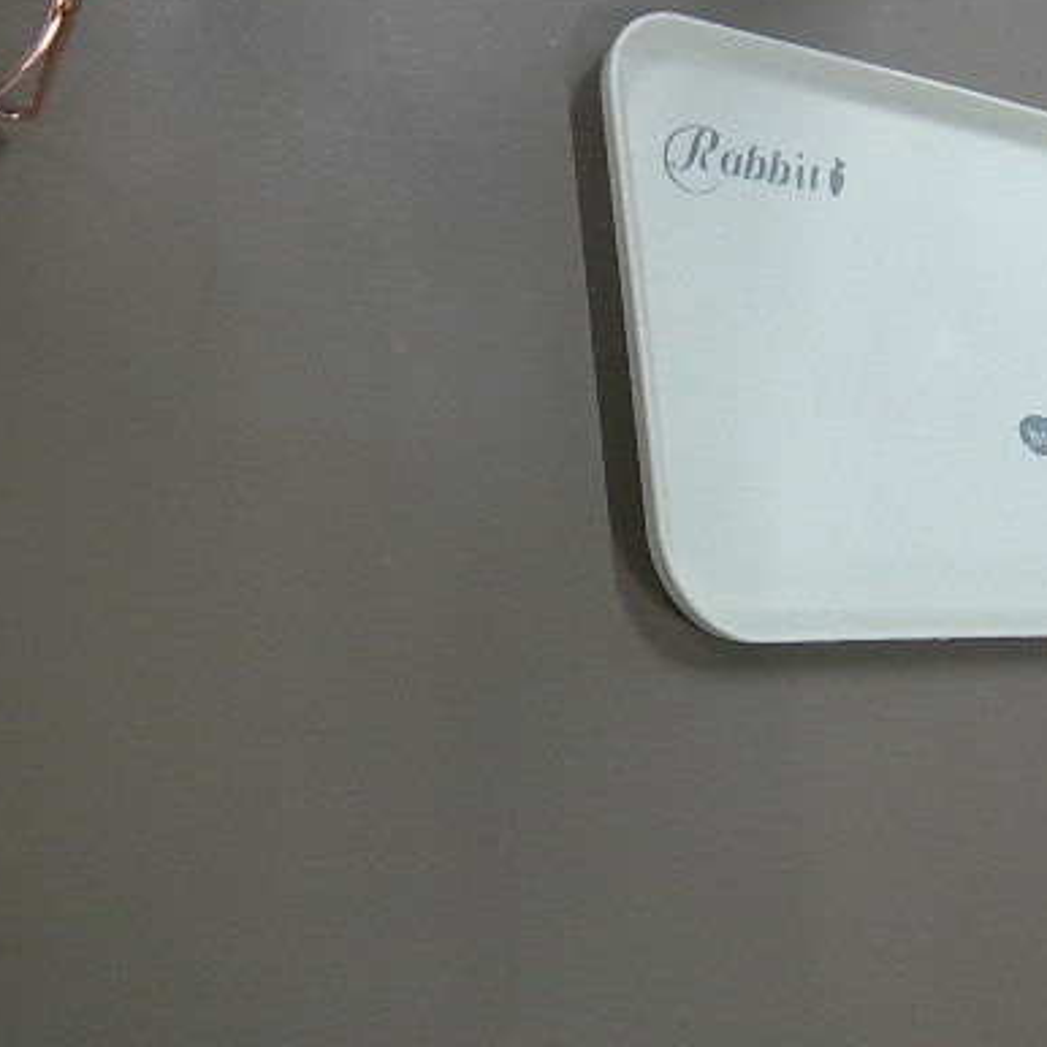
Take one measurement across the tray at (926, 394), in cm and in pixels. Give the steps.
Real size ≈ 22.2 cm
Opposite edges: (904, 75), (959, 636)
Apparent size = √((959 − 904)² + (636 − 75)²) = 564 px
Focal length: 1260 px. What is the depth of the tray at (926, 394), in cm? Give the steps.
Distance = focal length × real size ÷ apparent size = 1260 × 22.2 ÷ 564 = 49.6 cm
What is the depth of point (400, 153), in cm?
39.4
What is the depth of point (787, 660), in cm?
41.1
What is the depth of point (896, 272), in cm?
48.3
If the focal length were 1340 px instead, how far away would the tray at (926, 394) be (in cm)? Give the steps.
Distance = focal length × real size ÷ apparent size = 1340 × 22.2 ÷ 564 = 52.7 cm
